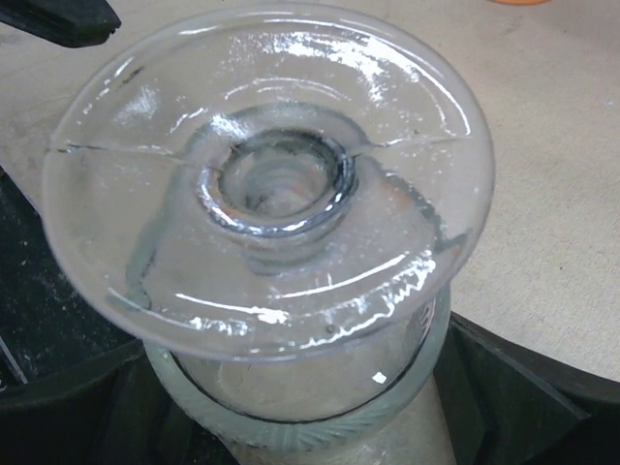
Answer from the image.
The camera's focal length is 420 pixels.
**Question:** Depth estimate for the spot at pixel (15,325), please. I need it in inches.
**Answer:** Approx. 6.5 in

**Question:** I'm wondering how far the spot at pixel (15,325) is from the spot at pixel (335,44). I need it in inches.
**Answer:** Approx. 6.5 in

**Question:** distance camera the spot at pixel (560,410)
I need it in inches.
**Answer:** Approx. 2.7 in

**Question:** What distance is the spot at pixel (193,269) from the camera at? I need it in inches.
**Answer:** Approx. 2.5 in

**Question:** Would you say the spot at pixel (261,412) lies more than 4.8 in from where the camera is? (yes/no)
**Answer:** No

